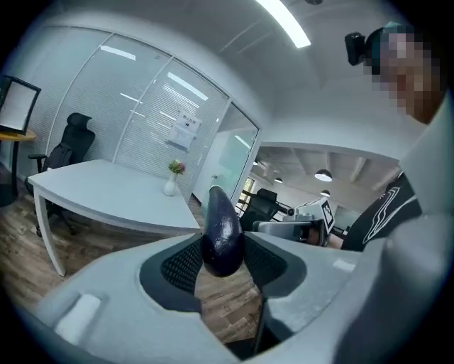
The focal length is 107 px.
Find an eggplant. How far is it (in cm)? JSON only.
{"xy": [221, 231], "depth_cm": 9.8}
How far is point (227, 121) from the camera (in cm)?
182.1
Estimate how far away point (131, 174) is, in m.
0.893
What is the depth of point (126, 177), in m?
0.779
